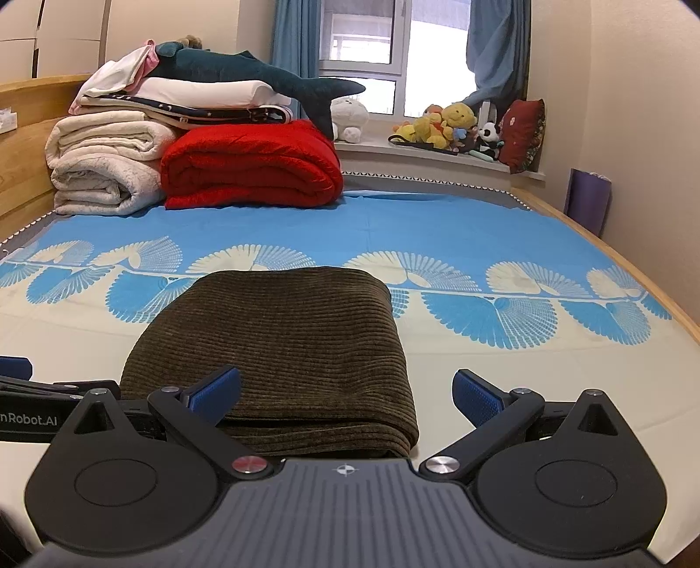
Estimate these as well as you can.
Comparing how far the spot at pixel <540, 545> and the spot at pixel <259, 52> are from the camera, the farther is the spot at pixel <259, 52>.
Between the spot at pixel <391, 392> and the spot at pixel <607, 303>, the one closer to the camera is the spot at pixel <391, 392>.
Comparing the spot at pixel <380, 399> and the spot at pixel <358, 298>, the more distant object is the spot at pixel <358, 298>.
